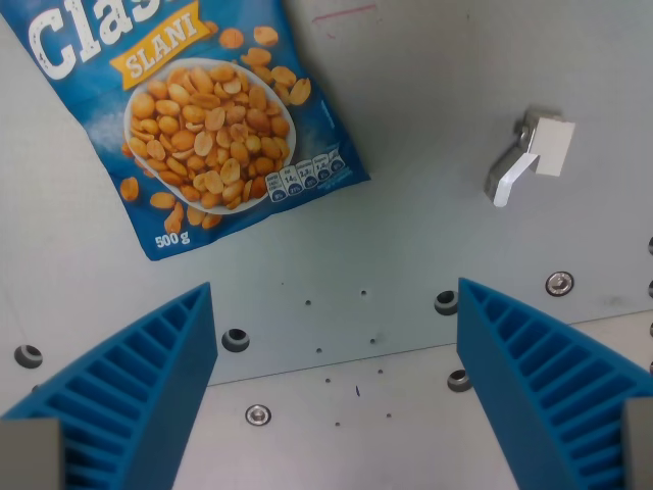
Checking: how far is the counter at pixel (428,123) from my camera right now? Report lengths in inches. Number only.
16.6

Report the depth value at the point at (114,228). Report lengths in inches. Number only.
17.7

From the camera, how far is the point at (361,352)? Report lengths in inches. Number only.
19.9

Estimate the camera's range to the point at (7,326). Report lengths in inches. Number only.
19.1

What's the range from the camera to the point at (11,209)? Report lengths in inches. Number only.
17.3

